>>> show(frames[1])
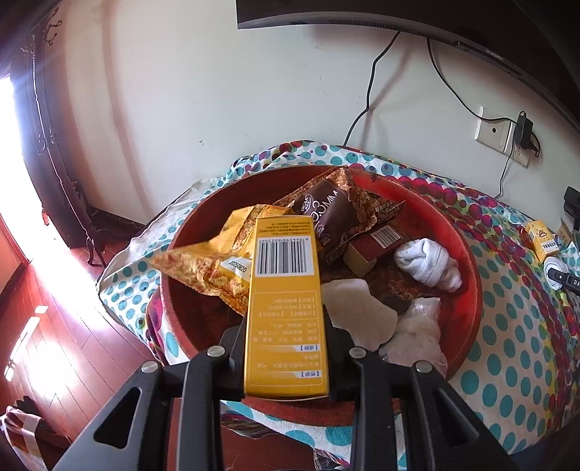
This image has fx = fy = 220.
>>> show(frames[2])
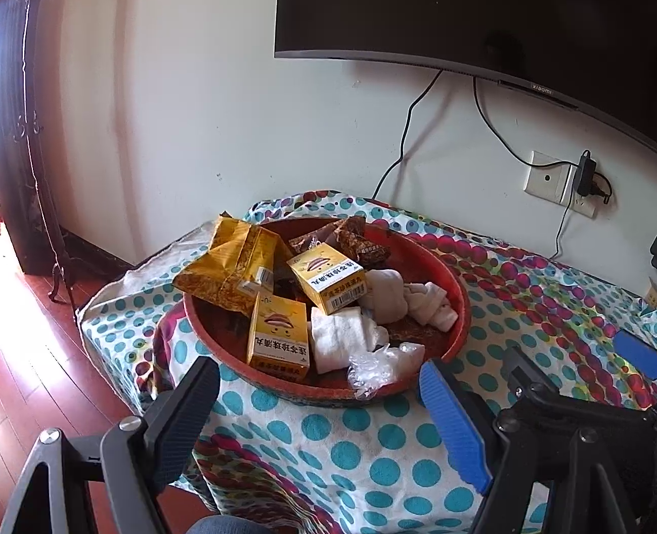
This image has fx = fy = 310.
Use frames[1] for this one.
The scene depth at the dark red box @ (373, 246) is 8.1 inches.
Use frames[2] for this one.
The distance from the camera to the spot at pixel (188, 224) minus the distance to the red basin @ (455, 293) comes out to 23.3 inches.
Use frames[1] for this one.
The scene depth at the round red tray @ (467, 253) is 7.2 inches.
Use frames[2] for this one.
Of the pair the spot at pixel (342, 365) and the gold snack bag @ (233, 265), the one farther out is the gold snack bag @ (233, 265).
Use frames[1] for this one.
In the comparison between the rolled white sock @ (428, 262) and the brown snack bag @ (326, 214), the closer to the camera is the rolled white sock.
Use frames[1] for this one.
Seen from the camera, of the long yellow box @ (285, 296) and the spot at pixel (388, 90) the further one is the spot at pixel (388, 90).
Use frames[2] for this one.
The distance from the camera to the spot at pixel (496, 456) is 2.5 inches.
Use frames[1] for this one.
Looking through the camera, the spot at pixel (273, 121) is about 19.2 inches away.
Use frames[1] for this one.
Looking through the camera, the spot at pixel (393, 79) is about 12.4 inches away.
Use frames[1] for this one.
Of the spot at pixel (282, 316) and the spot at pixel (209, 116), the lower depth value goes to the spot at pixel (282, 316).
